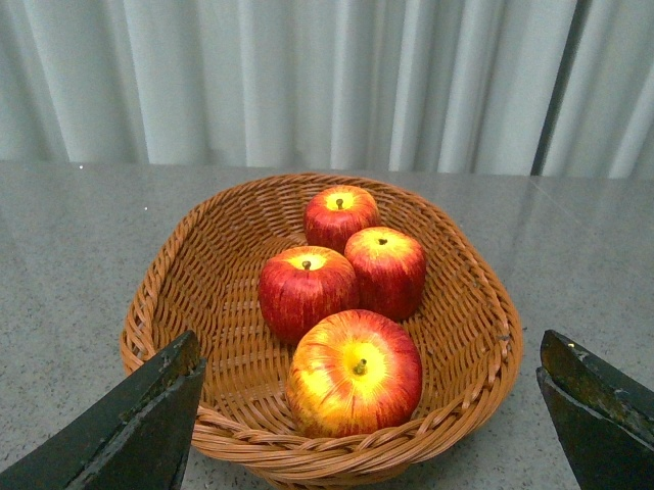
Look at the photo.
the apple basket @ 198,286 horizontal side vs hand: left
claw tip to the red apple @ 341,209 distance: 26 cm
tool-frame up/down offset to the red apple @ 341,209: down 8 cm
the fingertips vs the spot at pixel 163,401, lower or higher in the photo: higher
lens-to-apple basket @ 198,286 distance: 32 cm
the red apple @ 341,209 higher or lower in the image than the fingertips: higher
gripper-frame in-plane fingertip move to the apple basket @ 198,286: left 11 cm; down 12 cm
